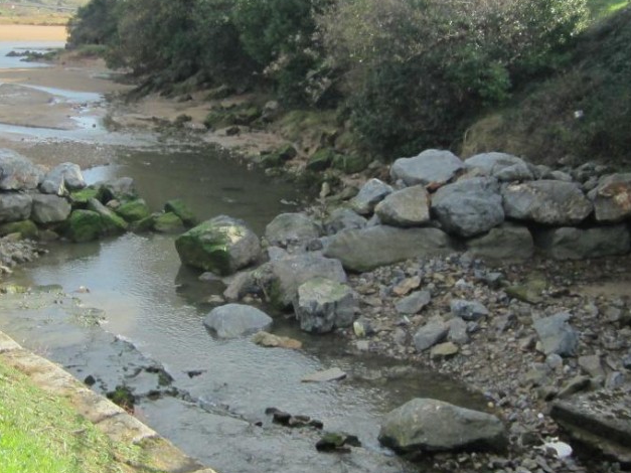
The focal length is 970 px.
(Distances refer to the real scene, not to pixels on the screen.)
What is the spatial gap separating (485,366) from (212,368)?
14.5ft

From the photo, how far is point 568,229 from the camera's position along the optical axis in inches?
829

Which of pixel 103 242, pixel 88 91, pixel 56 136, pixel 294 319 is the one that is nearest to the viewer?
pixel 294 319

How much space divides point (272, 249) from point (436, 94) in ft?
29.6

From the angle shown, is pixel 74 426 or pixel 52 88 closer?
pixel 74 426

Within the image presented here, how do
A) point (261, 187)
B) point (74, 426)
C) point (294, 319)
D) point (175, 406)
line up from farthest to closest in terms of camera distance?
1. point (261, 187)
2. point (294, 319)
3. point (175, 406)
4. point (74, 426)

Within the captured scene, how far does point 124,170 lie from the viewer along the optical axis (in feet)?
115

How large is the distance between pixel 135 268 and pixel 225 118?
74.6ft

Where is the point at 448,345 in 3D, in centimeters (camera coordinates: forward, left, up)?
(1693, -223, -185)

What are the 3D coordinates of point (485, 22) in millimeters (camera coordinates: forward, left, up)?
(28708, -4877, 6199)

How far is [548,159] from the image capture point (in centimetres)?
2542

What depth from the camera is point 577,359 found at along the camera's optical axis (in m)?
15.9

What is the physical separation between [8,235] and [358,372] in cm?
1219

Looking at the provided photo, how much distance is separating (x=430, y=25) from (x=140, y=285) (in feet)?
41.7

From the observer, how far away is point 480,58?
2797cm

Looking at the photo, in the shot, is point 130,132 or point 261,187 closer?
point 261,187

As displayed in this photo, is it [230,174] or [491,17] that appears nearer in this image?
[491,17]

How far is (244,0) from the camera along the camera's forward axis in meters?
41.6

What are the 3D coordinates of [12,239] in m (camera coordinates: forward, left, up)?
(24.20, 7.72, -0.07)

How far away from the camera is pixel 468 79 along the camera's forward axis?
2826 cm

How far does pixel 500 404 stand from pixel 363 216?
369 inches

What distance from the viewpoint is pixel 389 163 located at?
30.3m

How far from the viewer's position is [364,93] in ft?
101
